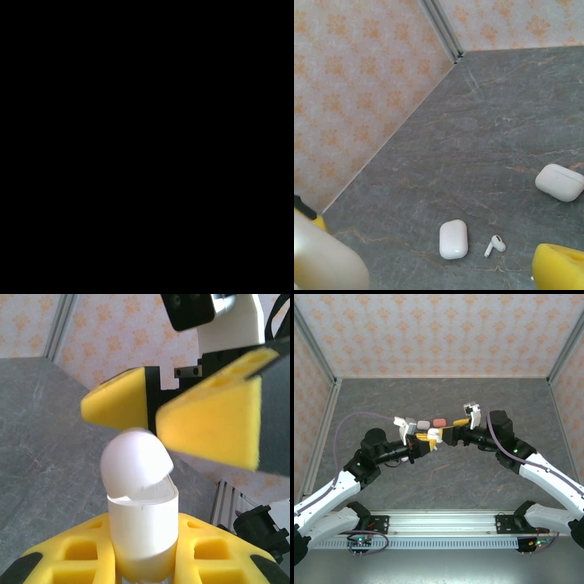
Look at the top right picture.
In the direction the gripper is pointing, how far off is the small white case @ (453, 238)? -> about 9 in
